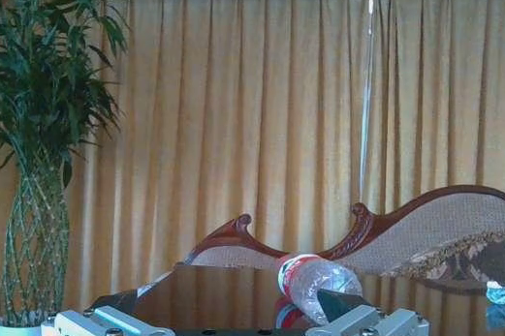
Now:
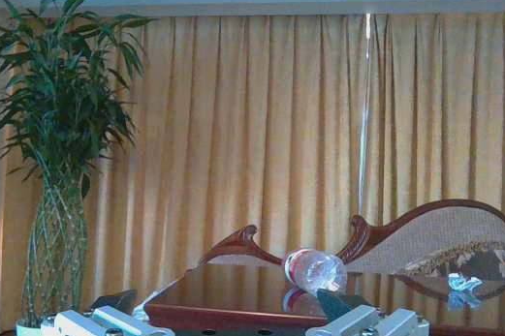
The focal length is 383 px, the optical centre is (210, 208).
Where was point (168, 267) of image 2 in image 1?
[158, 259]
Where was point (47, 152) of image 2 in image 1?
[22, 137]
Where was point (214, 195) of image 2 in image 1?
[206, 182]
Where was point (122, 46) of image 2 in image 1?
[104, 21]
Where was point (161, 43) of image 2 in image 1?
[148, 18]
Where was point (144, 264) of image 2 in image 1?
[133, 256]
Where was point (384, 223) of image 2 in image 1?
[387, 211]
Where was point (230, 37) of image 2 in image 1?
[222, 12]
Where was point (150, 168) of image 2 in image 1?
[138, 153]
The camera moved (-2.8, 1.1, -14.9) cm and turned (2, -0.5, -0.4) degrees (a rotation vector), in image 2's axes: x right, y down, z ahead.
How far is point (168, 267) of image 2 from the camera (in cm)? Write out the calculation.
Match in image 1: (158, 259)
Lens distortion: small
With the camera's turn undone = (158, 259) rotated by (-2, 0.5, 0.4) degrees = (161, 272)
Shift in x = 161 - 168 = -7 px, too small to triangulate
Depth ~ 261.4 cm
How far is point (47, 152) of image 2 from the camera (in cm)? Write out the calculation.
Match in image 1: (22, 137)
Lens distortion: small
With the camera's turn undone = (22, 137) rotated by (-2, 0.5, 0.4) degrees = (28, 150)
Shift in x = 28 - 47 = -19 px
Pixels from centre = 28 - 210 = -182 px
Depth = (focal length * move right - pixels from centre * move ahead) / shift = (383 * (-2.8) - (-182) * (-14.9)) / (-19) = (-1072.4 - 2711.8) / (-19) = -3784.2 / (-19) = 199.2 cm
